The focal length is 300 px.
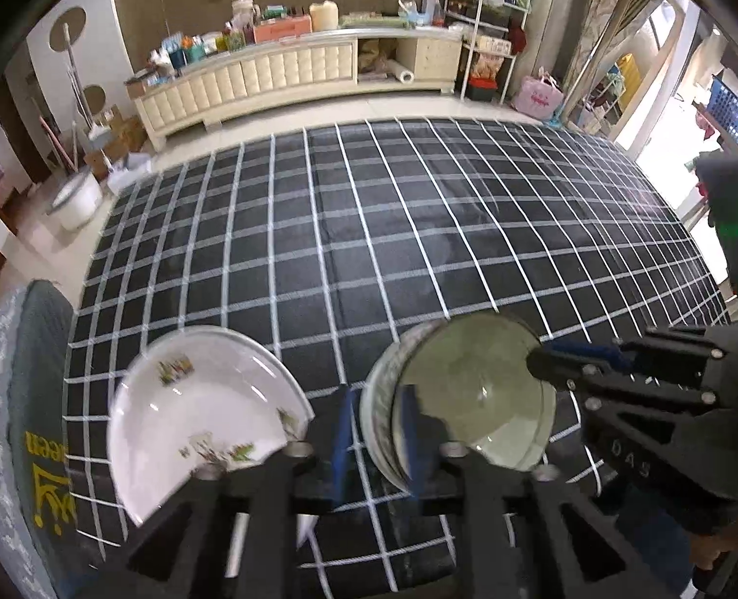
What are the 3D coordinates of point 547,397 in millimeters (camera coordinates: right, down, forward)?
(93, 50, 129)

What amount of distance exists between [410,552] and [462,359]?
0.533ft

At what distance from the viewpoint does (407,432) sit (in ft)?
0.283

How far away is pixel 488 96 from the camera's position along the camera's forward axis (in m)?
1.392

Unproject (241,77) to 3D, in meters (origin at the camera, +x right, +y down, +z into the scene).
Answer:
(-0.618, -1.085, 1.051)

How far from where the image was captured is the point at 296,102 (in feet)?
4.347

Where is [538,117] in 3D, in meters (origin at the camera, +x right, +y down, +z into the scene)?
(1.045, -1.155, 1.378)

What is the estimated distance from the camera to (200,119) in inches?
45.41

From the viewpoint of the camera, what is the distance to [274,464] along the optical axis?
66 mm

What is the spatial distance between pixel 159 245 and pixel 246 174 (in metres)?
0.151

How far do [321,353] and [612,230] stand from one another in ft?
1.474

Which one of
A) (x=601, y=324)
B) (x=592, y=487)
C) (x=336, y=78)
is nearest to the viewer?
(x=592, y=487)

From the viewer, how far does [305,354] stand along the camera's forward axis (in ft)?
0.793

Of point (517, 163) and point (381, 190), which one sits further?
point (517, 163)

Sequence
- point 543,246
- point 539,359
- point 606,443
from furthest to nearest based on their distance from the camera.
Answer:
point 543,246 > point 539,359 > point 606,443

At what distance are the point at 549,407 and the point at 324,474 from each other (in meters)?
0.121

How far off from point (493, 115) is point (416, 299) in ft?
5.397

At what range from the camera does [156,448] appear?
6.86 inches

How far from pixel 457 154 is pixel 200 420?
1.465ft

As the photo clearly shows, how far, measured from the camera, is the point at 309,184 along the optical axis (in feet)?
1.130

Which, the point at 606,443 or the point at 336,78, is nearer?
the point at 606,443

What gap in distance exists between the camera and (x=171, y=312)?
0.847 feet

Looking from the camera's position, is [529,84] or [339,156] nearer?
[339,156]
